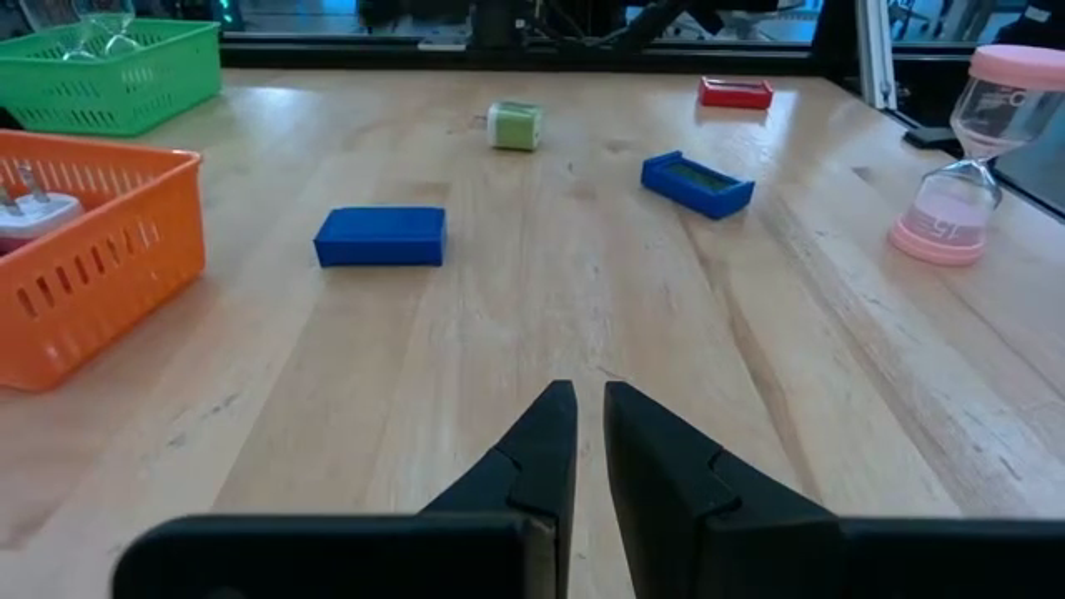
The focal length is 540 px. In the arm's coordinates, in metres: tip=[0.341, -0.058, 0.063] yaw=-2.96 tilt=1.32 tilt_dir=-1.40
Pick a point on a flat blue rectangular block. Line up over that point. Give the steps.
Flat blue rectangular block: pixel (380, 235)
Spot straight below the gripper: (566, 580)
Offset right in the image ≈ -0.086 m
Offset up in the image ≈ 0.159 m
Image right, in the arm's axes = (cos(yaw), sin(yaw)) = (cos(-2.96), sin(-2.96)) = (-0.984, -0.181)
Image up, in the arm's axes = (-sin(yaw), cos(yaw)) = (0.181, -0.984)
Move = offset right · image right + offset up · image up = -0.086 · (-0.984, -0.181) + 0.159 · (0.181, -0.984) = (0.113, -0.141) m
New position = tip + move = (0.341, -0.058) + (0.113, -0.141) = (0.454, -0.199) m
Length of the move = √(0.113² + (-0.141)²) = 0.181 m
Lined up before moving (within 0.02 m)? 0.181 ≥ 0.02, so no
